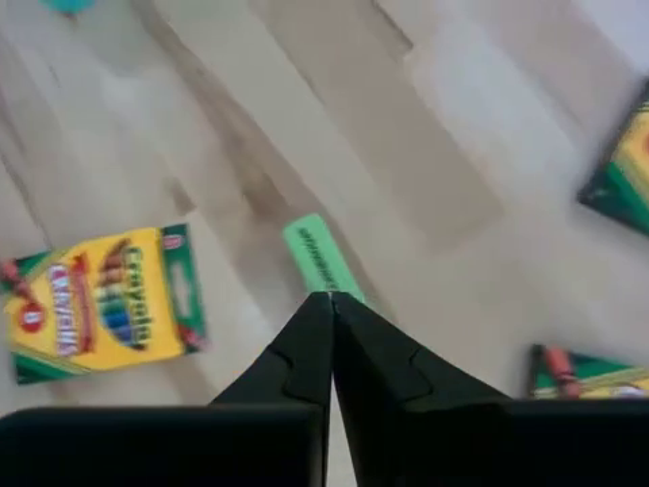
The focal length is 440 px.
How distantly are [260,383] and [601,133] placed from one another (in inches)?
8.80

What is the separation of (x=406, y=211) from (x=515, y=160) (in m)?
0.059

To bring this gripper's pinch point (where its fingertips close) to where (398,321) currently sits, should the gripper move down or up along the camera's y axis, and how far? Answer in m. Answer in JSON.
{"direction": "down", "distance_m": 0.021}

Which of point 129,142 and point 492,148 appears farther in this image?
point 129,142

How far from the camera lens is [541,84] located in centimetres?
22.5

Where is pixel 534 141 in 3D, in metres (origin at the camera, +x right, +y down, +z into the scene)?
(0.103, -0.050, 0.223)

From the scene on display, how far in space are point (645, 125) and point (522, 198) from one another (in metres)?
0.060

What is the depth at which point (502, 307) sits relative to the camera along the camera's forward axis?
0.716 ft

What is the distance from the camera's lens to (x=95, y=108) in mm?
251

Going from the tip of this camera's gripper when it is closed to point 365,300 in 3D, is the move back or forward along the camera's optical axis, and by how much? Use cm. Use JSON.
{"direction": "forward", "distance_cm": 11.6}

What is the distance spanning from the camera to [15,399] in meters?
0.242

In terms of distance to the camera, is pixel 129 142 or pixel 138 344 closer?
pixel 138 344

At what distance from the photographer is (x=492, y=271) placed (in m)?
0.220

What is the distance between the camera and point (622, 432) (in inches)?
1.47

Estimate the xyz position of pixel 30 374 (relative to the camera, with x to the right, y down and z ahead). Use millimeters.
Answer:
(-163, 73, 233)

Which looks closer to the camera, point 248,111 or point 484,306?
point 484,306

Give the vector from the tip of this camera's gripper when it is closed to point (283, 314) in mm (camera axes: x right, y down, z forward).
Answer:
(-25, 19, 120)

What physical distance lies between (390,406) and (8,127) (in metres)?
0.294

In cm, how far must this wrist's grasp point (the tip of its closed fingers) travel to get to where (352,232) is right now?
12.2

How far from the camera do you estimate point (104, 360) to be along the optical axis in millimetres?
227

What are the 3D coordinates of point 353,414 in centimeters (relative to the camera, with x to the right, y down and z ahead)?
(0.6, 3.5, 9.1)

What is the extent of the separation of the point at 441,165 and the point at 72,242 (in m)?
0.209

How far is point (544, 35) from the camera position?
0.226m

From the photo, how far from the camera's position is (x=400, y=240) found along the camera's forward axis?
226mm
